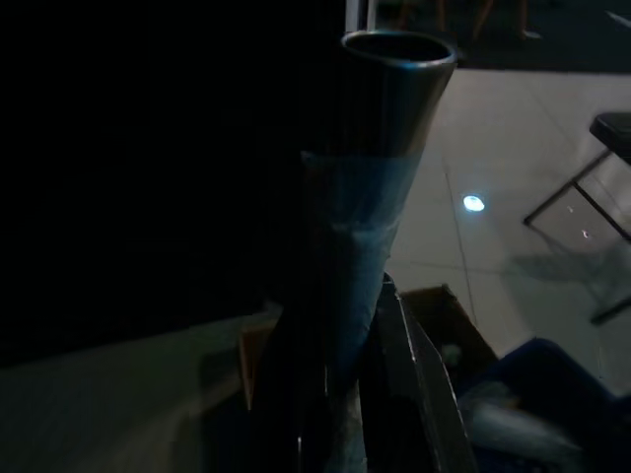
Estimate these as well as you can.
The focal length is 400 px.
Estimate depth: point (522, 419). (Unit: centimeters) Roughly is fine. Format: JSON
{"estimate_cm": 56}
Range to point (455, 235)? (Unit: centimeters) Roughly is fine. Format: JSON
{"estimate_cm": 119}
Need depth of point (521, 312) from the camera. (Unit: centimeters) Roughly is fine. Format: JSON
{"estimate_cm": 97}
